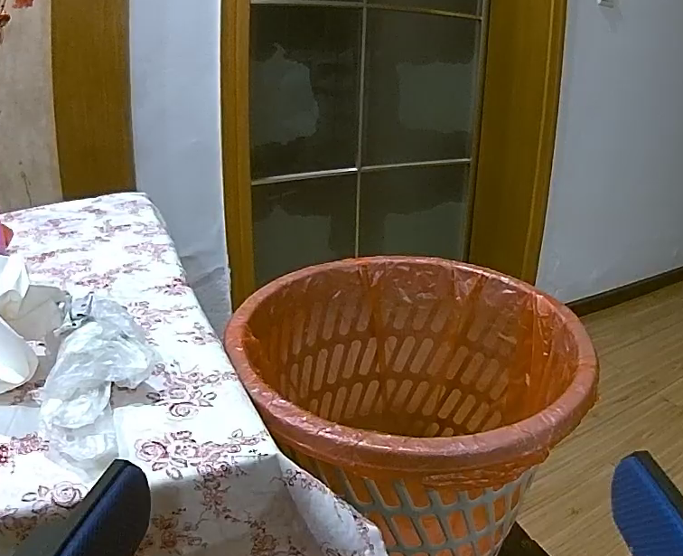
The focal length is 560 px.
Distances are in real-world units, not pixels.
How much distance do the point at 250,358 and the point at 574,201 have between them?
1729 millimetres

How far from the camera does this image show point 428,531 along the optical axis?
1.154 ft

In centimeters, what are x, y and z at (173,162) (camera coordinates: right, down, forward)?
(-37.1, -25.4, 117.1)

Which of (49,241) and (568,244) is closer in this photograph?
(49,241)

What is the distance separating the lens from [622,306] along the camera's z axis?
218.0 cm

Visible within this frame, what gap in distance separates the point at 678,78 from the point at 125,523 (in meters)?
2.476

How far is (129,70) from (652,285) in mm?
2322

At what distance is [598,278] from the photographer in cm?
208.7

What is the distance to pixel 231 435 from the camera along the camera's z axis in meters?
0.296

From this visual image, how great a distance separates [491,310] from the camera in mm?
523

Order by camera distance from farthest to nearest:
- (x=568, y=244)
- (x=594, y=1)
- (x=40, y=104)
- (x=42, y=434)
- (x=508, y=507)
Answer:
(x=568, y=244) > (x=594, y=1) > (x=40, y=104) > (x=508, y=507) > (x=42, y=434)

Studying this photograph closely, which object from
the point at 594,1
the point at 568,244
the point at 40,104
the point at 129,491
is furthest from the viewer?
the point at 568,244

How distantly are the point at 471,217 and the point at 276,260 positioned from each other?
29.49 inches

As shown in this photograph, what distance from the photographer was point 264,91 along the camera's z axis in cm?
150.2

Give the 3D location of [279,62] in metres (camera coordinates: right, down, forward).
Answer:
(-0.180, -0.605, 1.488)

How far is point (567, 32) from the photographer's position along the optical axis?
1.558 meters

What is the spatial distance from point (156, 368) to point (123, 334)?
1.28 inches

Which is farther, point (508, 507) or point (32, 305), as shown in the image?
point (508, 507)

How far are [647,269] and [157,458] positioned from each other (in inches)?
97.54

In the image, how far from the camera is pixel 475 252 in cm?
202.1

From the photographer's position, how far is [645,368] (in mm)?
1739

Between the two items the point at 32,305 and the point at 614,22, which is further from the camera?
the point at 614,22

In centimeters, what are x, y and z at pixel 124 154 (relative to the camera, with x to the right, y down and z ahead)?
(-45.9, -26.2, 109.7)
